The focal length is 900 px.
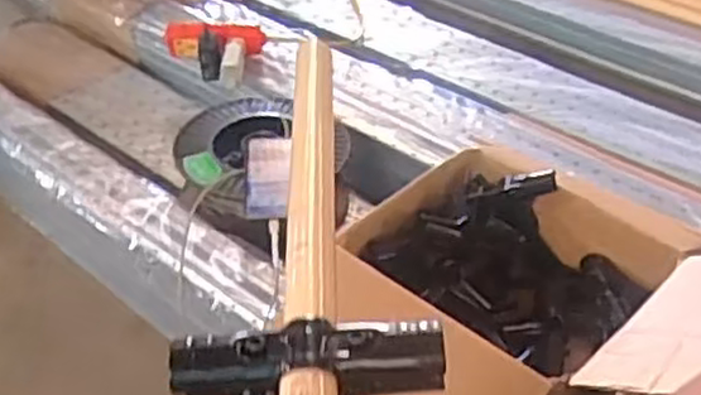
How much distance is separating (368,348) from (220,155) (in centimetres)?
82.4

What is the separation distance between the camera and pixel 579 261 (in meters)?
1.124

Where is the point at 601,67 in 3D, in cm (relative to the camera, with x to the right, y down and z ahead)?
(47.0, -24.3, 166.8)

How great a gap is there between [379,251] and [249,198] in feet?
0.628

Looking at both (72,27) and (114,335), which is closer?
(114,335)

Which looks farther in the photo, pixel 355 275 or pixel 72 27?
pixel 72 27

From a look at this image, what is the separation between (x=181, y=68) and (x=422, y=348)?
3.941 ft

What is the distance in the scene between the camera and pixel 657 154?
140.5 cm

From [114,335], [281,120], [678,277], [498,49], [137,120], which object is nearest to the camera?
[678,277]

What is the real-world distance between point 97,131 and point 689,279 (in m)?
0.919

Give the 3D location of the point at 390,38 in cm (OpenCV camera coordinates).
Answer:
(7.4, -29.1, 163.8)

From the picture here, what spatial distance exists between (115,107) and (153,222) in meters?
0.370

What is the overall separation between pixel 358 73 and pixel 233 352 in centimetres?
114.8

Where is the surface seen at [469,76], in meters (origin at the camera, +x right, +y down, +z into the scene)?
(0.210, -0.214, 1.580)

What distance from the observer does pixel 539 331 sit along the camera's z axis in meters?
1.060

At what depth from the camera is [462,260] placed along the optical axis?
108.2 centimetres

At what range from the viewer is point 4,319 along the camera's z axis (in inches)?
47.12

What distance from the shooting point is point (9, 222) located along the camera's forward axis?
1.363 metres

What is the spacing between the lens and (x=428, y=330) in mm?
433

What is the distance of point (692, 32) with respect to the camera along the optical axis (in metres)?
1.691

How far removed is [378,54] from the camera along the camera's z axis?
5.250ft

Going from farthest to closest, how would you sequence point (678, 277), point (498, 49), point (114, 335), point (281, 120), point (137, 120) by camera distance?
point (498, 49)
point (137, 120)
point (281, 120)
point (114, 335)
point (678, 277)

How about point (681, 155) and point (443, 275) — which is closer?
point (443, 275)
